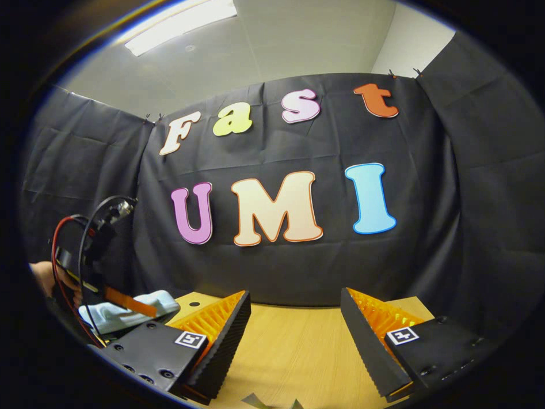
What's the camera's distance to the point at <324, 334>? 44.6cm
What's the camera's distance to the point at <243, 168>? 79.4cm
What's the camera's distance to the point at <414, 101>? 58.7cm
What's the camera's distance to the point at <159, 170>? 96.2cm
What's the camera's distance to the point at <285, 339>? 44.9cm
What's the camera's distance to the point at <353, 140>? 69.3cm
